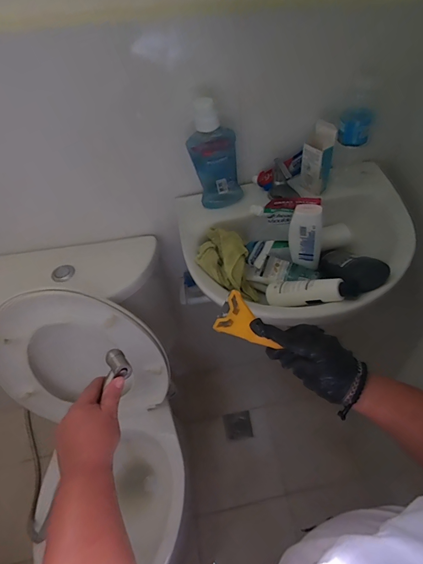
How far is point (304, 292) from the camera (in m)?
0.59
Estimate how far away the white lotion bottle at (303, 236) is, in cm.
65.6
